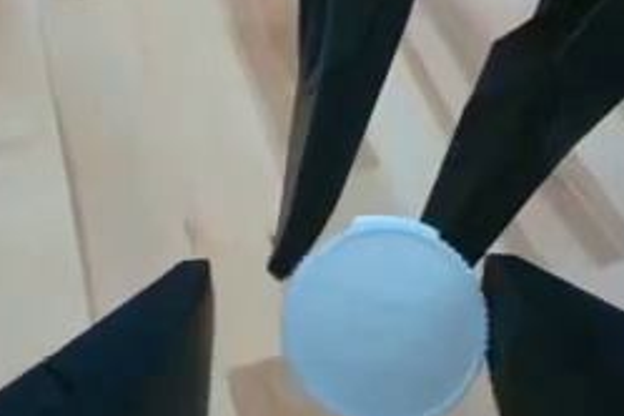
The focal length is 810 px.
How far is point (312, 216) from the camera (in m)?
0.158
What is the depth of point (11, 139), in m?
0.366
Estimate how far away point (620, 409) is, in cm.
7.1
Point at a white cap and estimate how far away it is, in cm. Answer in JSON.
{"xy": [382, 291], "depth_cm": 10.9}
